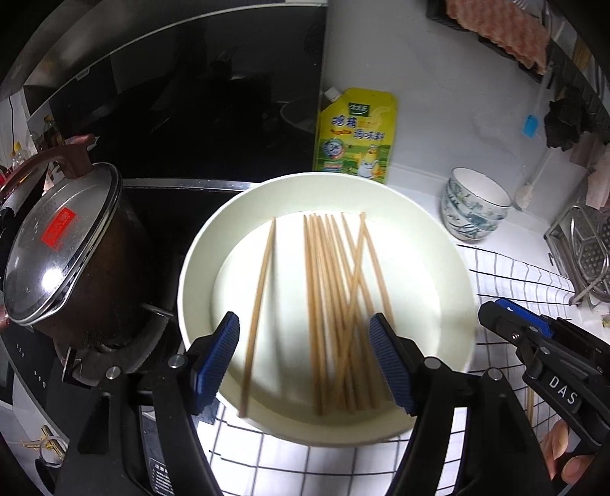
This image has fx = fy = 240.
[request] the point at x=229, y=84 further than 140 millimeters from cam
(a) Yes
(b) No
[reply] a
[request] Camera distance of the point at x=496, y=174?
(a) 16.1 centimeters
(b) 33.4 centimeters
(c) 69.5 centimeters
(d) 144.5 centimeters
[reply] b
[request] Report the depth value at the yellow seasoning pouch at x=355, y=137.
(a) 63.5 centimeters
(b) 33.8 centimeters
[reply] b
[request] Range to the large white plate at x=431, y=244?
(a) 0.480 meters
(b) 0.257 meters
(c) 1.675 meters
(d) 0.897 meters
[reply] b
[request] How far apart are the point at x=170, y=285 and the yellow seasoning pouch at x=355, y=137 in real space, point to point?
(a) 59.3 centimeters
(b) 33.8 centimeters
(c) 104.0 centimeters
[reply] b
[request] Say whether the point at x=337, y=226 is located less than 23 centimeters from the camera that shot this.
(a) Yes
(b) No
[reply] b
